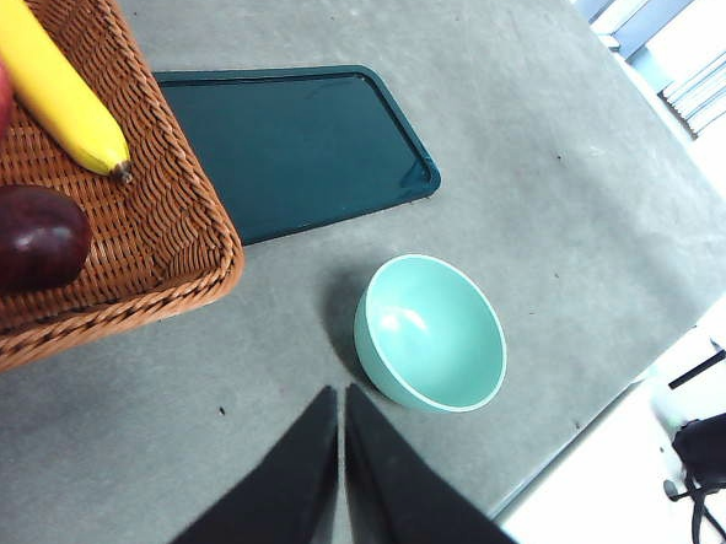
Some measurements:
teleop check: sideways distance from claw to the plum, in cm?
left by 16.0 centimetres
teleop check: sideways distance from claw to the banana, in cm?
left by 18.9 centimetres
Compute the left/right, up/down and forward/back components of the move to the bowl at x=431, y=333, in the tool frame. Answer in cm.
right by 7.3 centimetres, then down by 14.1 centimetres, then forward by 30.6 centimetres
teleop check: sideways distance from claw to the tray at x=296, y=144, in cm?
left by 4.2 centimetres
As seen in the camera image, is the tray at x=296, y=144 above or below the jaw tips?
above
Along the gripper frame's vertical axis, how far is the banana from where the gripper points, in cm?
up by 6.3 centimetres
